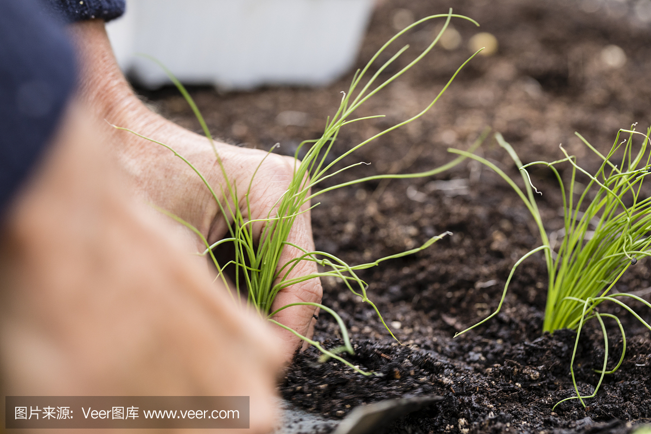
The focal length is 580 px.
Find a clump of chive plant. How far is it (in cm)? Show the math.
Location: (299, 196)
Endpoints: (240, 300), (450, 9)
Span in the image = sqrt((450 - 240)^2 + (300 - 9)^2) = 359 px
Actual span: about 17.5 cm
Distance = focal length * actual span / span in the image = 580 * 17.5 / 359 = 28.3 cm
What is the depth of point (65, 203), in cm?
16.7
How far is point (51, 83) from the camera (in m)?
0.172
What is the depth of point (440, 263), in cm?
39.8
